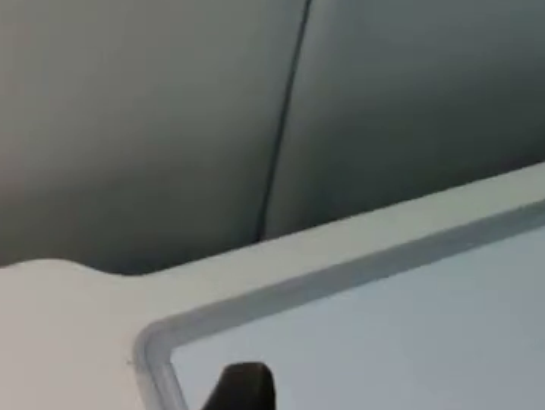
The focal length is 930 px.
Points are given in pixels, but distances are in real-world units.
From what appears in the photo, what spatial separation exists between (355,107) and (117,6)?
0.185 metres

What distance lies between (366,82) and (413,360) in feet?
0.538

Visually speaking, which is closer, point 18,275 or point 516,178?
point 18,275

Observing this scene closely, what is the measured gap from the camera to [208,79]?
0.492 meters

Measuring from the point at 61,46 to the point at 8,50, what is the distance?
0.024 m

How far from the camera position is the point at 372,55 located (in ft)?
1.711

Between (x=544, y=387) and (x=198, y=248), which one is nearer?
(x=544, y=387)

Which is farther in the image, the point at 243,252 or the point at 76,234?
the point at 76,234

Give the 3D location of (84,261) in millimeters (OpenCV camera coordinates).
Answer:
(-119, 36, 603)

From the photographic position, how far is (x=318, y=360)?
48.0 centimetres

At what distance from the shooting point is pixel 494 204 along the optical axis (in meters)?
0.549

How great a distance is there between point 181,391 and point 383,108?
0.715 ft

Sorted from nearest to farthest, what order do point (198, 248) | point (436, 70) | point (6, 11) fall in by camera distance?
point (6, 11) → point (436, 70) → point (198, 248)

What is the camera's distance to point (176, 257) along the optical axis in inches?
25.35

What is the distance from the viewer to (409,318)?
1.637 feet

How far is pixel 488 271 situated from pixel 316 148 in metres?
0.135

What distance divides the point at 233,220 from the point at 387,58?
16.6 centimetres

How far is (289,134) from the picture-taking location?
0.560m

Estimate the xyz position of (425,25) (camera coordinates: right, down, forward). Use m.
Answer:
(0.086, -0.101, 0.515)

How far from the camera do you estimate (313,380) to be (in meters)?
0.474

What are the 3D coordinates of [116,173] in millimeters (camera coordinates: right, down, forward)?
(-89, -18, 536)

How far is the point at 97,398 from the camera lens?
18.29 inches

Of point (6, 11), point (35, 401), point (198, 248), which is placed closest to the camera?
point (6, 11)
